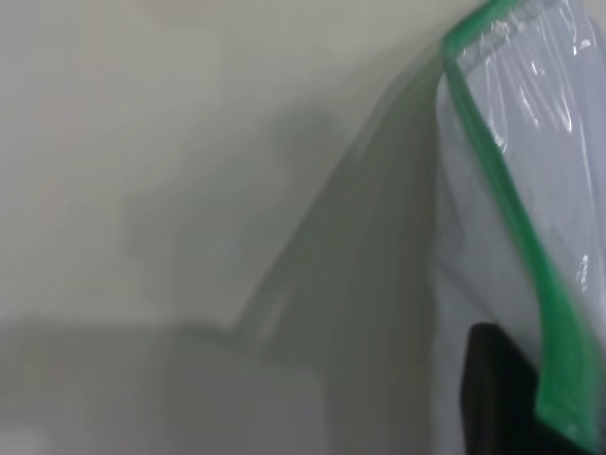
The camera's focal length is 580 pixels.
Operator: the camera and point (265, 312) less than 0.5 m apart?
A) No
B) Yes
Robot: B
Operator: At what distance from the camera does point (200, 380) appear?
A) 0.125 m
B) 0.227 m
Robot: B
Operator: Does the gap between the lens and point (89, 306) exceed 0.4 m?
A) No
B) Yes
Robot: A
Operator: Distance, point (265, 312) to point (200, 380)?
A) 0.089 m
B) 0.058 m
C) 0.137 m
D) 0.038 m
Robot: D
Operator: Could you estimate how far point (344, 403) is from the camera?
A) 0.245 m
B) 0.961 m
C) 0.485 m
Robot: A
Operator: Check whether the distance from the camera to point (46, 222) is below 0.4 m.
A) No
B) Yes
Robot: B
